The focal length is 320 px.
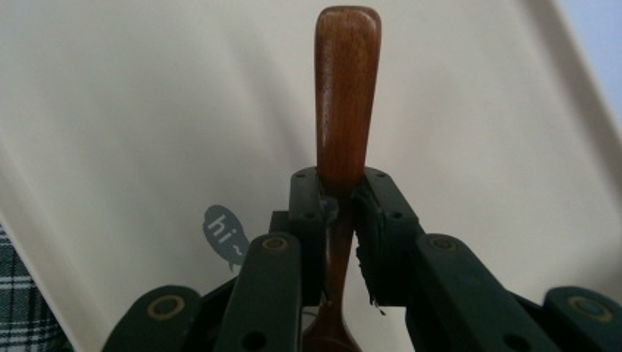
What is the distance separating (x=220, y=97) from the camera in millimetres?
153

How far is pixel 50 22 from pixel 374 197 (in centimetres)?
17.7

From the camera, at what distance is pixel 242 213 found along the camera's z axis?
156 mm

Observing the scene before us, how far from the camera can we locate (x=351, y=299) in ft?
0.517

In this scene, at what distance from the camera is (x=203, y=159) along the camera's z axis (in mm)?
155

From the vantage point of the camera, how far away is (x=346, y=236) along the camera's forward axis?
100mm

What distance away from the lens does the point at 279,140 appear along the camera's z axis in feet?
0.504

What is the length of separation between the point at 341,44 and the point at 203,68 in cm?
10.1

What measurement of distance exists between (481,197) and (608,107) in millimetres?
66

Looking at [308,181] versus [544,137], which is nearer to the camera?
[308,181]

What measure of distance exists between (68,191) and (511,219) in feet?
0.720

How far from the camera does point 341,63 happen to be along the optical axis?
75 millimetres

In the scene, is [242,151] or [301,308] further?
[242,151]

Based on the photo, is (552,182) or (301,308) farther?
(552,182)

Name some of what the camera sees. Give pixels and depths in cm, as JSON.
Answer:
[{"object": "wooden spoon", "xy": [348, 94], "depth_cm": 7.9}]

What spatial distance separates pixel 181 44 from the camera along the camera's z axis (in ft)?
0.499

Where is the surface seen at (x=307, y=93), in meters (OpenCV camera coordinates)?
(-0.001, -0.039, 0.152)

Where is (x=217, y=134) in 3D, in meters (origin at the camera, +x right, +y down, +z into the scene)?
(-0.045, -0.020, 0.154)
